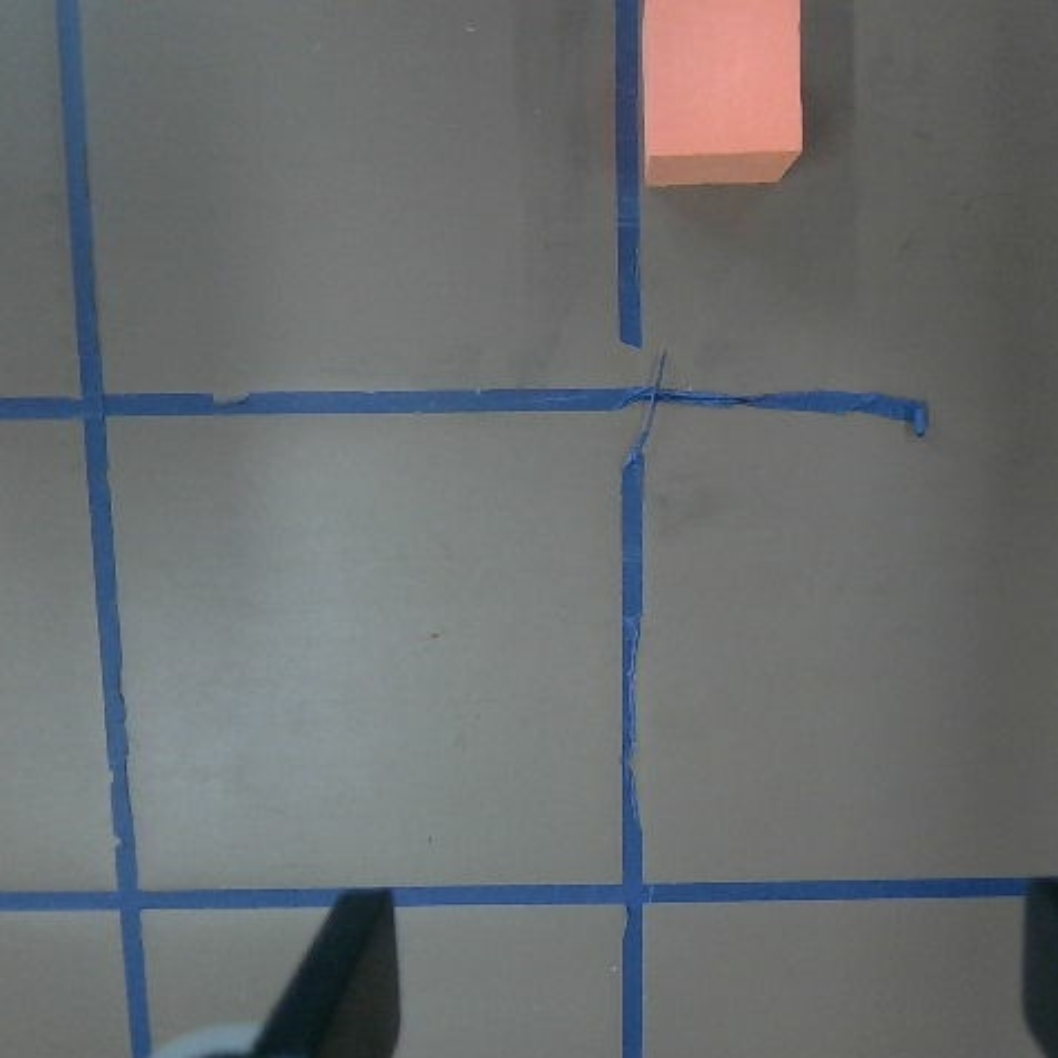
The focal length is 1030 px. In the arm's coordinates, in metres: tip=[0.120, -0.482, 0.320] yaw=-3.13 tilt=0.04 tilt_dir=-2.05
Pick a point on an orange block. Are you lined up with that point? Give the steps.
Orange block: pixel (719, 56)
Where the gripper would land: (646, 610)
Gap right in the picture ~ 0.031 m
Gap up in the picture ~ 0.225 m
Picture right, in the arm's axes = (cos(yaw), sin(yaw)) = (cos(-3.13), sin(-3.13)) = (-1.000, -0.012)
Picture up, in the arm's axes = (-sin(yaw), cos(yaw)) = (0.012, -1.000)
Move = gap right * picture right + gap up * picture up = 0.031 * (-1.000, -0.012) + 0.225 * (0.012, -1.000) = (-0.028, -0.225) m
Goal = tip + move = (0.120, -0.482) + (-0.028, -0.225) = (0.092, -0.707) m
Length of the move = sqrt((-0.028)**2 + (-0.225)**2) = 0.227 m
Lined up (within 0.02 m)? 0.227 >= 0.02, so no
